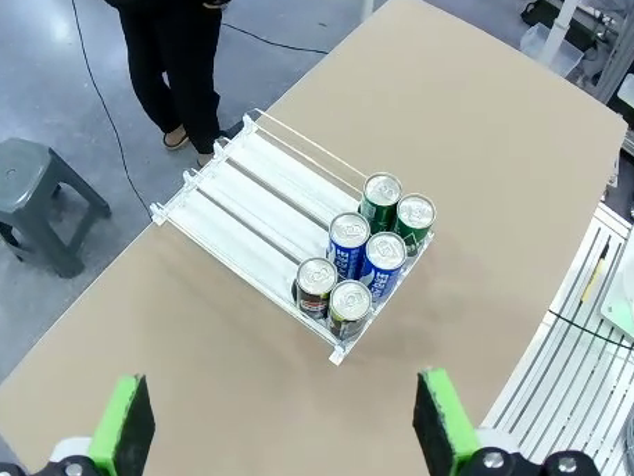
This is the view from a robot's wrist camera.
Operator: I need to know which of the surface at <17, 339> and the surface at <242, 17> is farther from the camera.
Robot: The surface at <242, 17>.
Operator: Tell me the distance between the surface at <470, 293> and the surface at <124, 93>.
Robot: 1.88 metres.
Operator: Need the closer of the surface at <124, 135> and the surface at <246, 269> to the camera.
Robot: The surface at <246, 269>.
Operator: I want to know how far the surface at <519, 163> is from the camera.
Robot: 0.85 metres.
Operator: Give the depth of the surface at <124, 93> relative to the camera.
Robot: 2.07 metres.
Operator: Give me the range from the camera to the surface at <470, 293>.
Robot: 0.74 metres.
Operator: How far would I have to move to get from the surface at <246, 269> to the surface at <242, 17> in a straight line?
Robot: 1.91 metres.
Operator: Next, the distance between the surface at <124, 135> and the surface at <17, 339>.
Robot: 0.95 metres.
